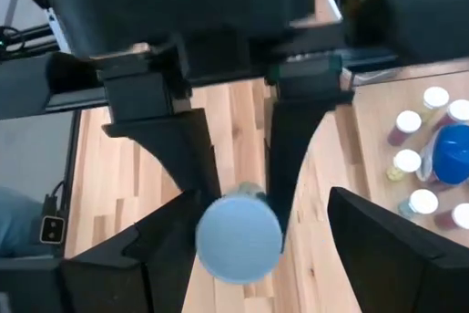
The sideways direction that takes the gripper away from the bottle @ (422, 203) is left.
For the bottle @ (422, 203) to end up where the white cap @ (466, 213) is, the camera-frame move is 1.5 in right, 0.4 in down and 0.6 in back.
